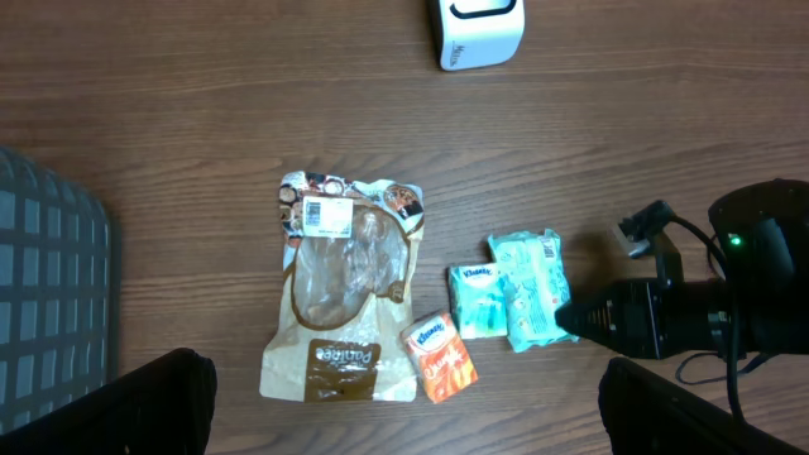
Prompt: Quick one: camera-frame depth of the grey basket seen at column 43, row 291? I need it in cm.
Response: 29.0 cm from the camera.

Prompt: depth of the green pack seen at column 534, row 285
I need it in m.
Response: I'd estimate 0.424 m.

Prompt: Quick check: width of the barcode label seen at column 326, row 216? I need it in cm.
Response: Just about 5.0 cm.

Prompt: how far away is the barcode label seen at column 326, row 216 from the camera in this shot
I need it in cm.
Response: Estimated at 40.9 cm.

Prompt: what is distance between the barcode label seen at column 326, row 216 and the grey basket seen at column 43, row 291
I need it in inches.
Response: About 8.8 in apart.

